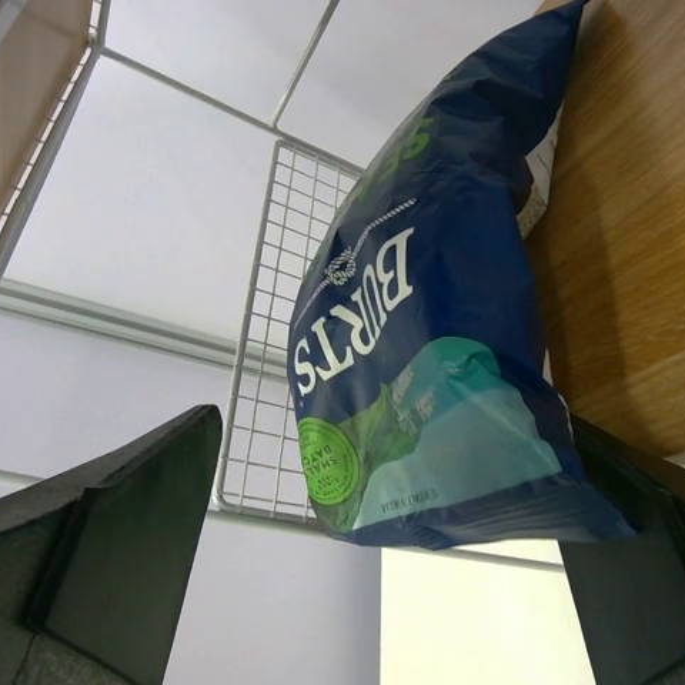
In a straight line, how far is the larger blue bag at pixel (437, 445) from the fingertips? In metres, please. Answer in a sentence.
The separation between the fingertips and the larger blue bag at pixel (437, 445) measures 0.035 meters.

